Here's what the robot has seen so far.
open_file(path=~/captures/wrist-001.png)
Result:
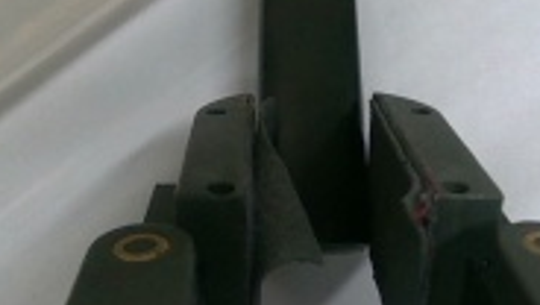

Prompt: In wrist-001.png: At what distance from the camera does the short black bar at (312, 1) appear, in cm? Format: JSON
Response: {"answer_cm": 10.6}

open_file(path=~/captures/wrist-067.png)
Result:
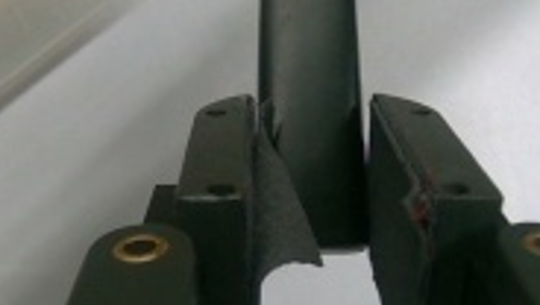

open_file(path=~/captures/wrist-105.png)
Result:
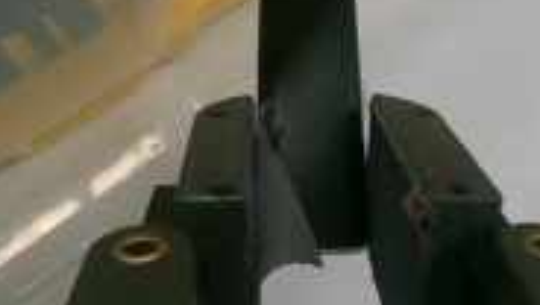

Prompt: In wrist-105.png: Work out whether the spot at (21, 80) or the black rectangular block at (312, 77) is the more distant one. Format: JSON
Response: {"answer": "spot at (21, 80)"}

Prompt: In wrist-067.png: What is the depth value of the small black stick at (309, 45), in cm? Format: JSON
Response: {"answer_cm": 10.3}

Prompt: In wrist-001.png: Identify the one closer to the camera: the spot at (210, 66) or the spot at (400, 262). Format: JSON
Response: {"answer": "spot at (400, 262)"}

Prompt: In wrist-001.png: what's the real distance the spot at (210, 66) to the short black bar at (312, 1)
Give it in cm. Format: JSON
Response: {"answer_cm": 2.5}

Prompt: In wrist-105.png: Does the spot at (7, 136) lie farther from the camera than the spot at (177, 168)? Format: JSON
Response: {"answer": false}

